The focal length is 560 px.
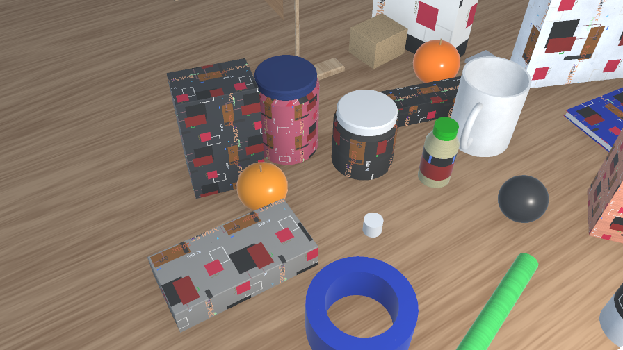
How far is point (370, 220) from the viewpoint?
0.68m

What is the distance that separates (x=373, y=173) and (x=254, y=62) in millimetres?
321

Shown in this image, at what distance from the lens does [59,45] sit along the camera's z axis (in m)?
0.96

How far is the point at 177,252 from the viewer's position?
626 mm

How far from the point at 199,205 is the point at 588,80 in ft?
2.13

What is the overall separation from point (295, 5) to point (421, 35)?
0.24m

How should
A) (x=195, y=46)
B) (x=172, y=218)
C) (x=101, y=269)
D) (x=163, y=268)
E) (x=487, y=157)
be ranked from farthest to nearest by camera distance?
(x=195, y=46) → (x=487, y=157) → (x=172, y=218) → (x=101, y=269) → (x=163, y=268)

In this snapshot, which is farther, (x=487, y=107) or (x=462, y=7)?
(x=462, y=7)

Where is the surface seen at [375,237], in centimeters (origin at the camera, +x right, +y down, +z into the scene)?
(7.8, 7.7, 69.0)

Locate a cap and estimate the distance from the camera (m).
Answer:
(373, 224), 0.678 m

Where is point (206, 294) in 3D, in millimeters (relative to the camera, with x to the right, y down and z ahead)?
(-111, 126, 590)

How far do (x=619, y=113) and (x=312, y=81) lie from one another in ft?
1.58

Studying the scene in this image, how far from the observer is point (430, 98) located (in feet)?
2.67

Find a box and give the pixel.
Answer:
(377, 40)

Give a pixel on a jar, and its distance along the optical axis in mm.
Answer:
[288,108], 692 mm

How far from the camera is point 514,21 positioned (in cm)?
102.7

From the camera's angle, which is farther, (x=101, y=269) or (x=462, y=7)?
(x=462, y=7)

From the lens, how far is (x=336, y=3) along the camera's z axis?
1064mm

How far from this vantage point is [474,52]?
3.146 feet

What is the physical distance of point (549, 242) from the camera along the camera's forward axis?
0.69 metres
